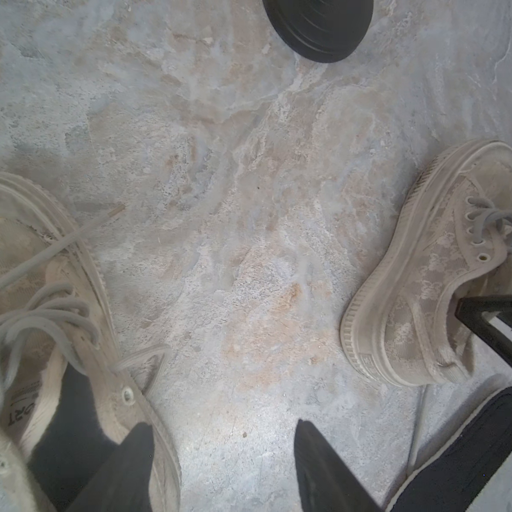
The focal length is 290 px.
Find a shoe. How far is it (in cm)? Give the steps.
Location: (458, 244)
Endpoints: (388, 382), (508, 146)
Span in pixels = sqrt((508 - 388)^2 + (382 - 146)^2) = 265 px
True span ≈ 24.0 cm
Depth = focal length * true span / span in pixels = 290 * 24.0 / 265 = 26.3 cm
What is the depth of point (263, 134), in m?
0.251
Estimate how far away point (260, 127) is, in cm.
25.1
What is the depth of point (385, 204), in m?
0.283
